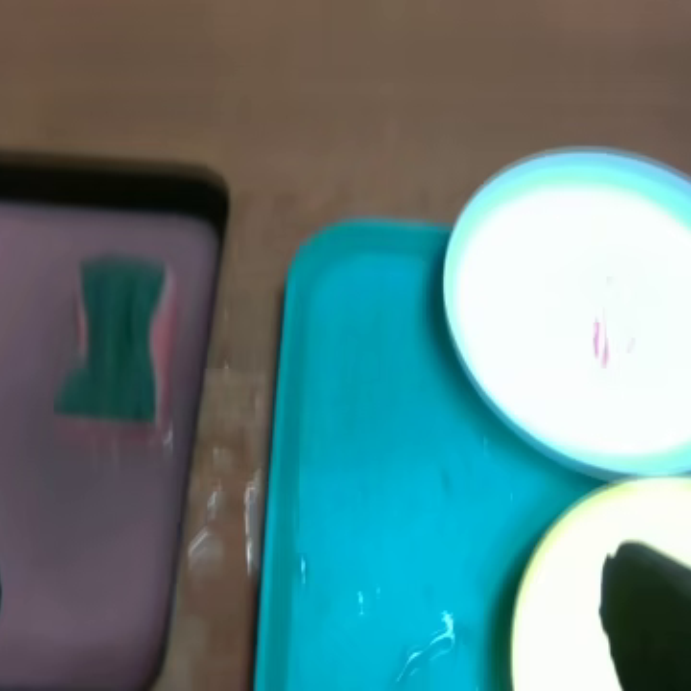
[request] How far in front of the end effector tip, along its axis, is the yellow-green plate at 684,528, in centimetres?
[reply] 15.4
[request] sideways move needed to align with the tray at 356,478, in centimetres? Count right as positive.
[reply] 2.8
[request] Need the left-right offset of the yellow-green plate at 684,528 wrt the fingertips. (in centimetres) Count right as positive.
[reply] 18.2
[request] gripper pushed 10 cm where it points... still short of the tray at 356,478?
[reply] yep
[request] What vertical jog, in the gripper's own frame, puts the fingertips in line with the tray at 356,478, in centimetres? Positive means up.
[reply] -12.1
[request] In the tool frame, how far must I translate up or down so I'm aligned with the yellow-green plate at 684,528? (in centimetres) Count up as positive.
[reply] -13.3
